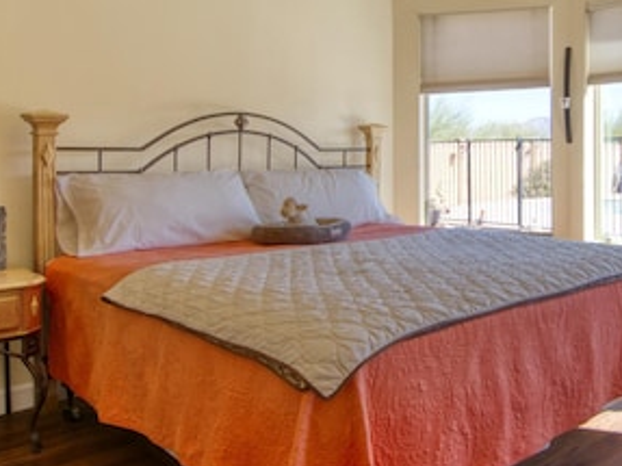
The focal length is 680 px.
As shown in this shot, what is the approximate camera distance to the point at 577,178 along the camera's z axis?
399 centimetres

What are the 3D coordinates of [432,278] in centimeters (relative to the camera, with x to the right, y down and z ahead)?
(40, 15, 222)

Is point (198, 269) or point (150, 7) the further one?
point (150, 7)

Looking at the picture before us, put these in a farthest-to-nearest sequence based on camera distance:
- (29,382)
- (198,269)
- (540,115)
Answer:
(540,115) → (29,382) → (198,269)

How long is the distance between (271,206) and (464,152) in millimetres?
1588

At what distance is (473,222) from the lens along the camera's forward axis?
15.2ft

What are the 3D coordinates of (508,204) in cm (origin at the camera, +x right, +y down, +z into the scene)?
(134, -19, 446)

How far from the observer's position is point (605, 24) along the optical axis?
150 inches

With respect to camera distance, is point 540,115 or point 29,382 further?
point 540,115

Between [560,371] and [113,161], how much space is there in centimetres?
250

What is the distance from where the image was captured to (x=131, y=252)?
3.16 metres

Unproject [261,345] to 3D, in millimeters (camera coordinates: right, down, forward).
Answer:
(-109, 270, 1774)

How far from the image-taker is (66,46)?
11.4ft

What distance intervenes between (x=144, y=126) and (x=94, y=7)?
0.64m

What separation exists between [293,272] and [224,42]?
1995mm

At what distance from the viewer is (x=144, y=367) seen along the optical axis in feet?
7.76

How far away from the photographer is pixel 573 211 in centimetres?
404

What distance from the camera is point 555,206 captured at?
412 cm

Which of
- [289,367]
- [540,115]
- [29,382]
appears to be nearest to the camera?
[289,367]

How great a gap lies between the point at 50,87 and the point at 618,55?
3.11 meters

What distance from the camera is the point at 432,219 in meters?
4.72

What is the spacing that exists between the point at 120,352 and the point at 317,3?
2694 mm

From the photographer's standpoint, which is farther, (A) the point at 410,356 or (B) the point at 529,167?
(B) the point at 529,167
